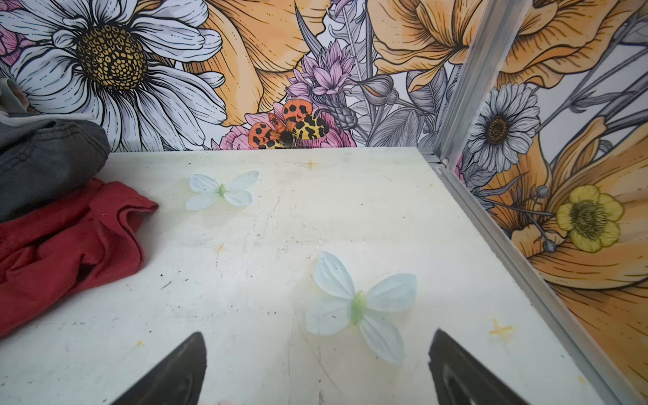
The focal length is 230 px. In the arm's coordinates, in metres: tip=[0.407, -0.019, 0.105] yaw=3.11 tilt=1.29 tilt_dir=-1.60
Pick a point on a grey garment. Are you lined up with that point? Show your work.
Grey garment: pixel (52, 152)
Where the gripper would land, going straight down: (315, 399)
Error right in the image ≈ -0.255 m
Error up in the image ≈ 0.166 m
Image right, in the arm's axes = (cos(yaw), sin(yaw)) = (cos(3.11), sin(3.11)) = (-1.000, 0.032)
Image up, in the arm's axes = (-sin(yaw), cos(yaw)) = (-0.032, -1.000)
Move = error right × image right + error up × image up = -0.255 × (-1.000, 0.032) + 0.166 × (-0.032, -1.000) = (0.250, -0.174) m
Goal = tip + move = (0.407, -0.019) + (0.250, -0.174) = (0.657, -0.193) m
Length of the move = √(0.250² + (-0.174)²) = 0.305 m
Lined up (within 0.02 m)? 0.305 ≥ 0.02, so no
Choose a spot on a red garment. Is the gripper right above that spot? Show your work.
Red garment: pixel (71, 248)
Where the gripper would land, going straight down: (315, 399)
Error right in the image ≈ -0.228 m
Error up in the image ≈ 0.102 m
Image right, in the arm's axes = (cos(yaw), sin(yaw)) = (cos(3.11), sin(3.11)) = (-1.000, 0.032)
Image up, in the arm's axes = (-sin(yaw), cos(yaw)) = (-0.032, -1.000)
Move = error right × image right + error up × image up = -0.228 × (-1.000, 0.032) + 0.102 × (-0.032, -1.000) = (0.225, -0.109) m
Goal = tip + move = (0.407, -0.019) + (0.225, -0.109) = (0.632, -0.128) m
Length of the move = √(0.225² + (-0.109)²) = 0.250 m
Lined up (within 0.02 m)? 0.250 ≥ 0.02, so no
